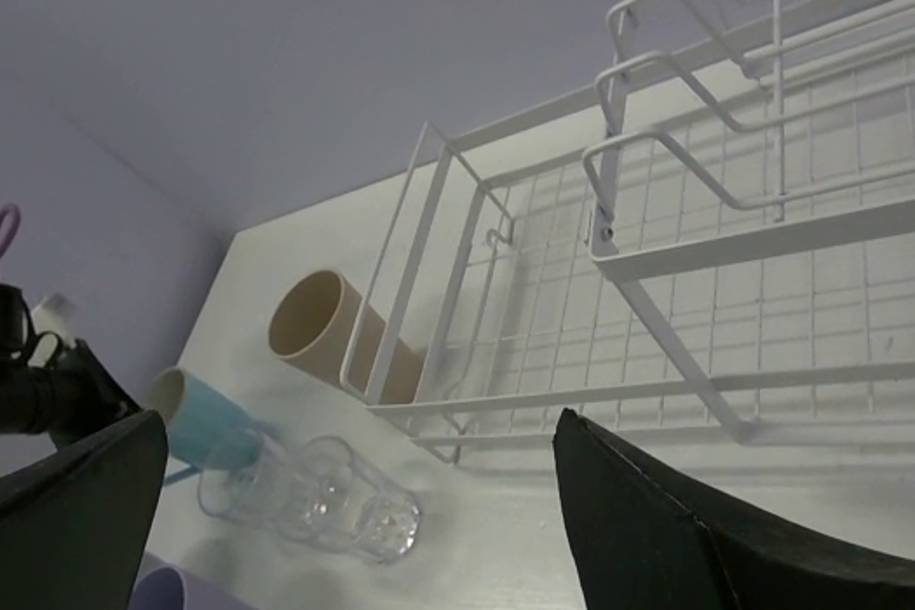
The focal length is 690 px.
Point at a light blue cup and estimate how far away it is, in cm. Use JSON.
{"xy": [206, 426], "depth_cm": 65.5}
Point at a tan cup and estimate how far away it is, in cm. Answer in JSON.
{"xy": [300, 318], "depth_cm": 60.5}
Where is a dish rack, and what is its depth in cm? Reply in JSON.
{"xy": [574, 305], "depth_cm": 55.0}
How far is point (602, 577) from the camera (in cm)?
11.8
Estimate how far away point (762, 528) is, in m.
0.084
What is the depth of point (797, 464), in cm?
38.5
